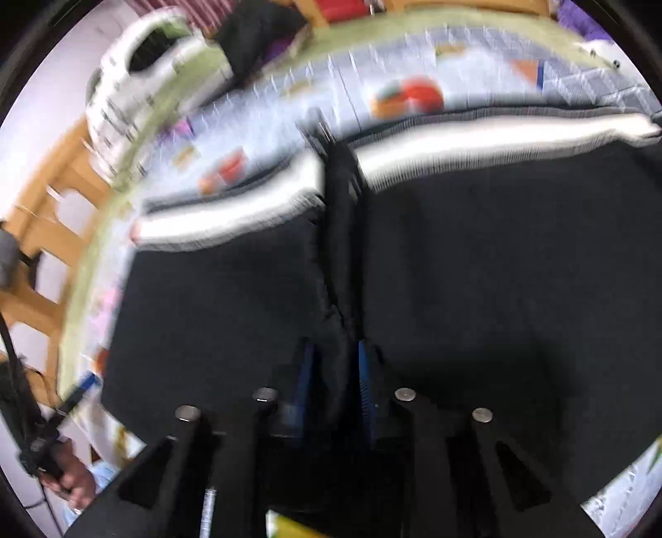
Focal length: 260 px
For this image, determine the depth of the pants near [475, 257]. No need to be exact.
About 124 mm
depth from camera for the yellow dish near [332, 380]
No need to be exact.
I don't see a yellow dish.
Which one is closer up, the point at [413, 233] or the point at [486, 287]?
The point at [486, 287]
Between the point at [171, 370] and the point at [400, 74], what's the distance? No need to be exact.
About 382 mm
